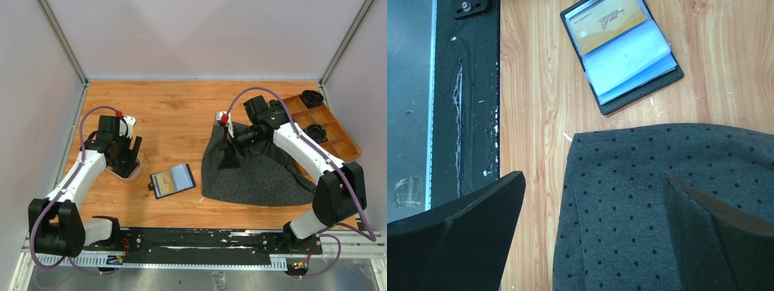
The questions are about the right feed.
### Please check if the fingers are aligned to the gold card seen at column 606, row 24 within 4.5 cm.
Yes.

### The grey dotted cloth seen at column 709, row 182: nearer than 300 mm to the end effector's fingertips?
Yes.

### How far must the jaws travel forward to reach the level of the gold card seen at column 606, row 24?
Roughly 0.236 m ahead of the tips.

